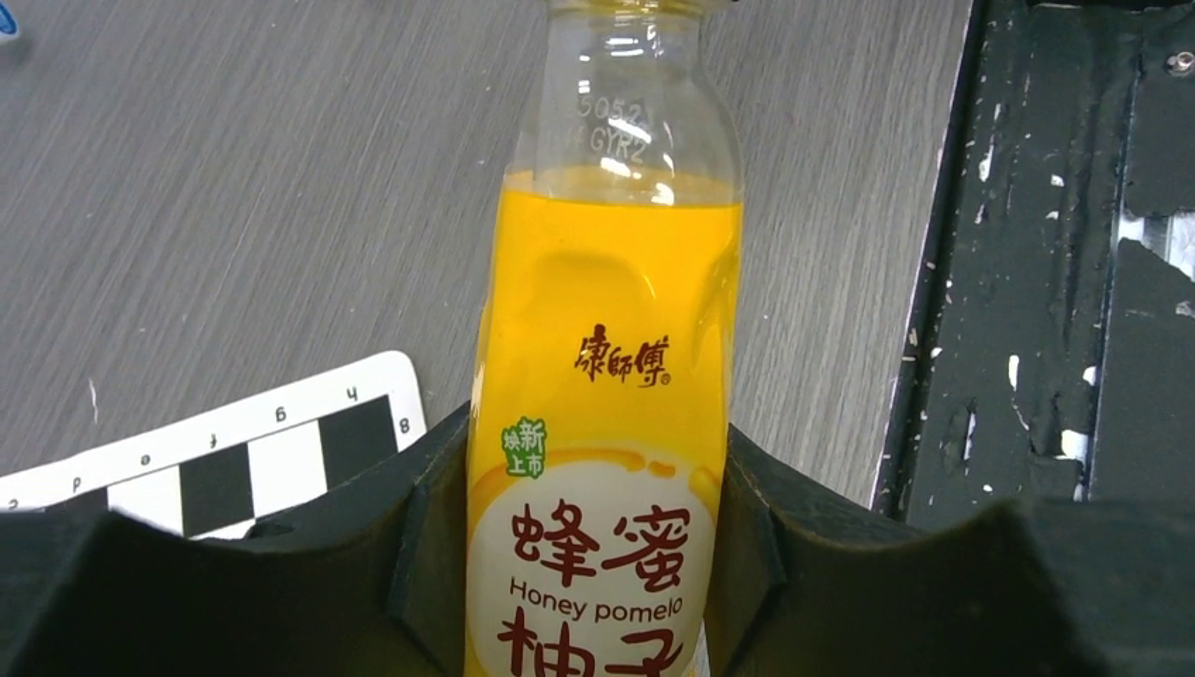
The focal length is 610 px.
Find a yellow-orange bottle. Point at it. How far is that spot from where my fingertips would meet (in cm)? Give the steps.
Where the fingertips would meet: at (584, 415), depth ≈ 14.9 cm
Yellow-orange bottle: at (608, 318), depth ≈ 8.8 cm
Forward = object depth - fingertip depth = 8.8 - 14.9 = -6.1 cm
Right of the fingertips ≈ 0.5 cm
Down from the fingertips ≈ -2.2 cm
Total distance = √(forward² + right² + down²) = √((-6.1)² + 0.5² + (-2.2)²) = 6.5 cm
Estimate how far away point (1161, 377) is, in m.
0.23
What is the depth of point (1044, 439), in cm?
23.4
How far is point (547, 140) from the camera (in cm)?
9.3
